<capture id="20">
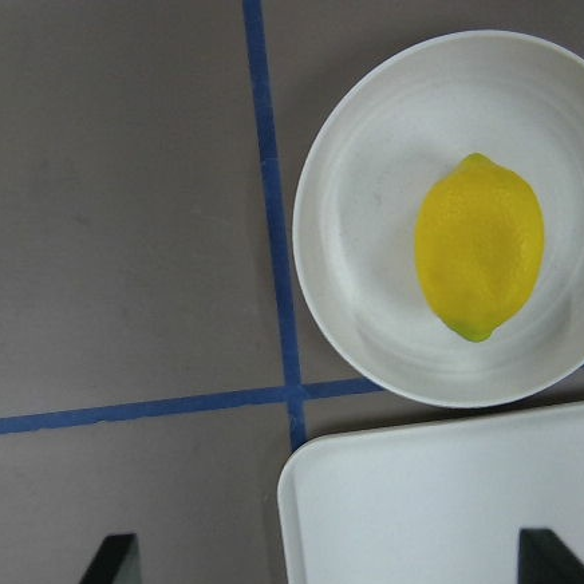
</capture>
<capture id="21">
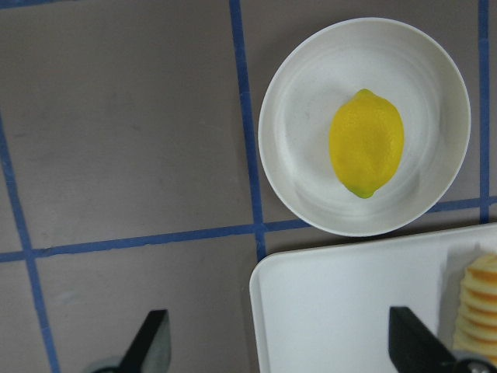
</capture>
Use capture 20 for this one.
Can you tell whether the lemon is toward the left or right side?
right
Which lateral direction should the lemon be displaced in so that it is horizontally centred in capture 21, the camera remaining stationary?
left
